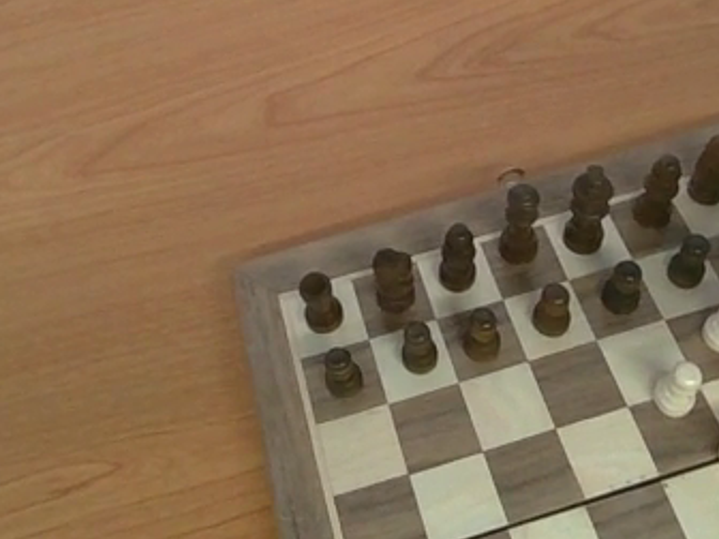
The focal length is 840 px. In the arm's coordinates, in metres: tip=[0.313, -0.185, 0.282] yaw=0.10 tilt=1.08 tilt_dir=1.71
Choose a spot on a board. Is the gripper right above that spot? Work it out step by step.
Board: pixel (450, 465)
Where the gripper would land: below the image
Error right in the image ≈ 0.013 m
Error up in the image ≈ 0.067 m
Image right, in the arm's axes = (cos(yaw), sin(yaw)) = (cos(0.10), sin(0.10)) = (0.995, 0.100)
Image up, in the arm's axes = (-sin(yaw), cos(yaw)) = (-0.100, 0.995)
Move = error right × image right + error up × image up = 0.013 × (0.995, 0.100) + 0.067 × (-0.100, 0.995) = (0.006, 0.068) m
Goal = tip + move = (0.313, -0.185) + (0.006, 0.068) = (0.319, -0.117) m
Distance to move = √(0.006² + 0.068²) = 0.068 m
Lined up (within 0.02 m)? 0.068 ≥ 0.02, so no
